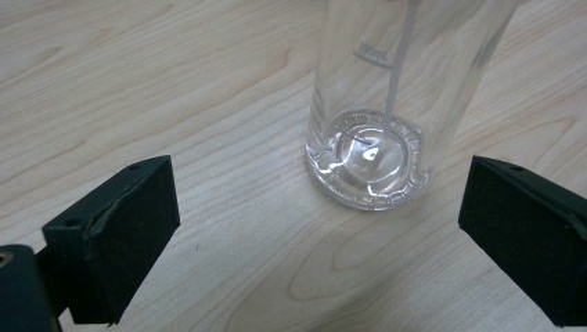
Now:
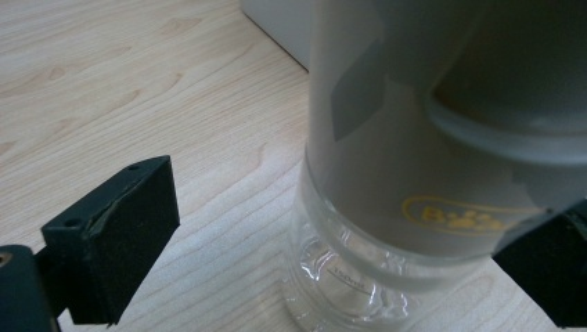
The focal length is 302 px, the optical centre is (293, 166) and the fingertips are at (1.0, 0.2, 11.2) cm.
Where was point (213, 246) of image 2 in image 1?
[241, 129]
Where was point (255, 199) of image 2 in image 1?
[281, 92]
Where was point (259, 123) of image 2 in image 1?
[286, 31]
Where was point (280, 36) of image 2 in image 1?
out of view
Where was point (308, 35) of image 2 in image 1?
out of view
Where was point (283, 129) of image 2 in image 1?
[309, 35]
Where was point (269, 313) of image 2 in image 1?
[294, 180]
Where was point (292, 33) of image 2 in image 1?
out of view
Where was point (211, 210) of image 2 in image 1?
[240, 100]
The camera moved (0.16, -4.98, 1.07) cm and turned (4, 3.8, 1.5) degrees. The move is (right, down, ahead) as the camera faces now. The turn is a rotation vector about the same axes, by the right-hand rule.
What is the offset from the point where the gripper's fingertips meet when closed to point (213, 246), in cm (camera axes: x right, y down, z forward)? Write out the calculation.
Match in image 1: (241, 129)
Lens distortion: small
Without the rotation = (241, 129) rotated by (-4, -3.8, -1.5) degrees = (220, 152)
Disparity in y = 152 - 246 = -94 px
Pixels from centre = 152 - 166 = -14 px
Depth = (focal length · move down - pixels from centre · move ahead) / disparity = (302 · (-4.98) - (-14) · 1.07) / (-94) = (-1503.96 - (-14.98)) / (-94) = -1488.98 / (-94) = 15.8 cm
Right of the camera = (x - centre x) · depth / focal length = (213 - 293) · 15.8 / 302 = -4.2 cm
Down from the camera = (y - centre y) · depth / focal length = (246 - 166) · 15.8 / 302 = 4.2 cm
From the fingertips = (right, down, depth) - fingertips = (-4.2, 4.2, 15.8) - (1.0, 0.2, 11.2) = (-5.2, 4.0, 4.6) cm
Is that point where the fingertips would close? no
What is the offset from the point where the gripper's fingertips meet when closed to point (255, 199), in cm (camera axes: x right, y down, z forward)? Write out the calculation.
Match in image 1: (281, 92)
Lens distortion: small
Without the rotation = (281, 92) rotated by (-4, -3.8, -1.5) degrees = (260, 114)
Disparity in y = 114 - 199 = -85 px
Pixels from centre = 114 - 166 = -52 px
Depth = (focal length · move down - pixels from centre · move ahead) / disparity = (302 · (-4.98) - (-52) · 1.07) / (-85) = (-1503.96 - (-55.64)) / (-85) = -1448.32 / (-85) = 17.0 cm
Right of the camera = (x - centre x) · depth / focal length = (255 - 293) · 17.0 / 302 = -2.1 cm
Down from the camera = (y - centre y) · depth / focal length = (199 - 166) · 17.0 / 302 = 1.9 cm
From the fingertips = (right, down, depth) - fingertips = (-2.1, 1.9, 17.0) - (1.0, 0.2, 11.2) = (-3.1, 1.7, 5.8) cm
Is that point where the fingertips would close? no
